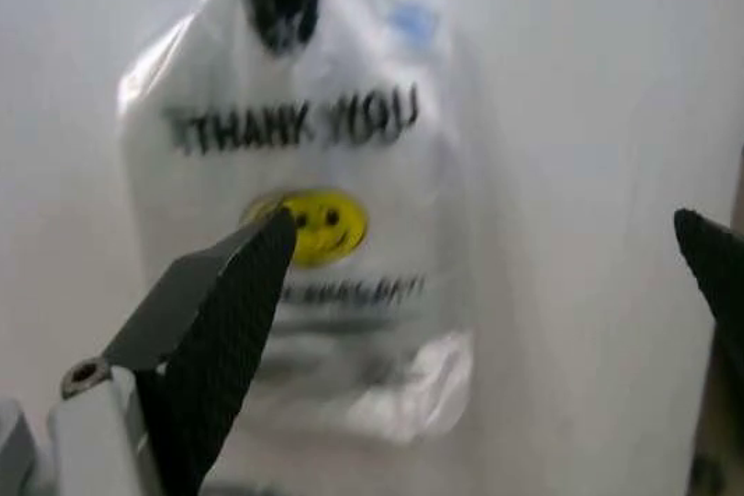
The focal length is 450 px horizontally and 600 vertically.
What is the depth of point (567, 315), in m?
0.545
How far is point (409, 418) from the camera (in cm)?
47.4
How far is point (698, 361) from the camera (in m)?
0.563
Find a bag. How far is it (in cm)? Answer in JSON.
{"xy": [302, 95], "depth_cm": 45.2}
